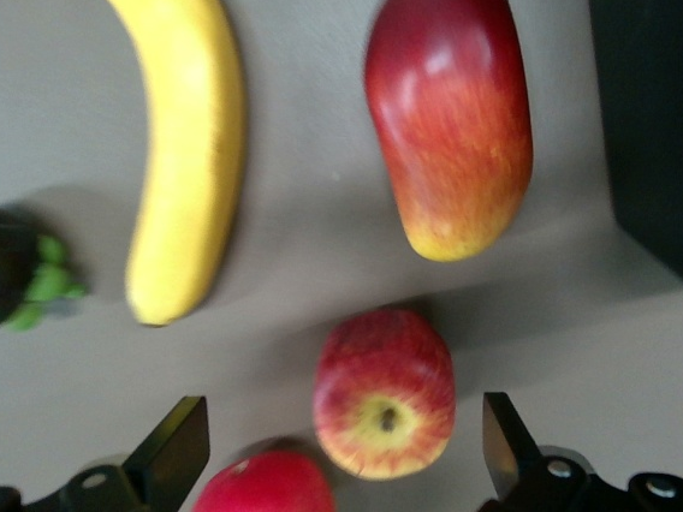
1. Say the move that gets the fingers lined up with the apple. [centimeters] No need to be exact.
right 1, down 2
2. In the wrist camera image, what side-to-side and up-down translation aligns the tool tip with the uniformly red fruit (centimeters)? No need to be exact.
left 5, down 7
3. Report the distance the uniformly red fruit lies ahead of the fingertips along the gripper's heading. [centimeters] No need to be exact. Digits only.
6
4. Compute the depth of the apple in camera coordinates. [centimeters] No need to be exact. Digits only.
20
